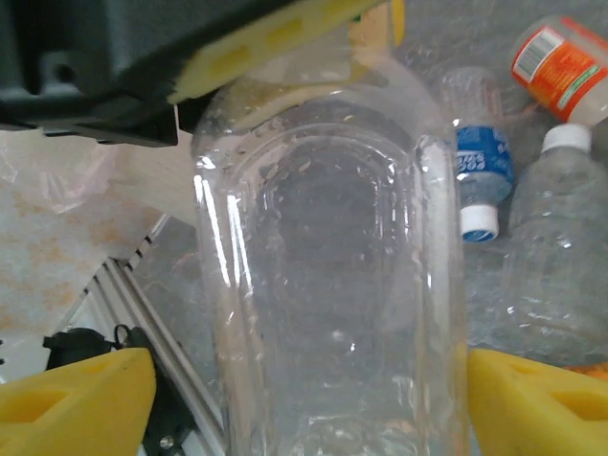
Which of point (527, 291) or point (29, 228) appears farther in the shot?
point (29, 228)

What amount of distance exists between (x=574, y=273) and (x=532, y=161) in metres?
0.134

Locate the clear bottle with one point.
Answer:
(332, 286)

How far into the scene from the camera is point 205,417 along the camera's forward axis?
1.356 feet

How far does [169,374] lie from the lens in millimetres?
463

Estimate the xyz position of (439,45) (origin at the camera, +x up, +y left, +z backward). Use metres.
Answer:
(0.226, -0.168, -0.457)

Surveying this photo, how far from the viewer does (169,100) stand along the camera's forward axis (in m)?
0.076

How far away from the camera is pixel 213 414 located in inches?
16.16

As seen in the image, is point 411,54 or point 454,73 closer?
point 454,73

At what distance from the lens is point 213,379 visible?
17.10 inches

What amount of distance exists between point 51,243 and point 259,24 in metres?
0.723

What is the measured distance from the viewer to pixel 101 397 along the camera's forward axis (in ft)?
0.235

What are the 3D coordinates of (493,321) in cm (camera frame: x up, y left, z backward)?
(-7.5, -15.1, -29.6)

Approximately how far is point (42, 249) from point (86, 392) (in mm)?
697

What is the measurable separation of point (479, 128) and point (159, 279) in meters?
0.491

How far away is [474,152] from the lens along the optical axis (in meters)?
0.297

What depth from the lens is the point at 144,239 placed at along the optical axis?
671mm

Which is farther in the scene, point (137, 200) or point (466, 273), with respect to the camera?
point (137, 200)
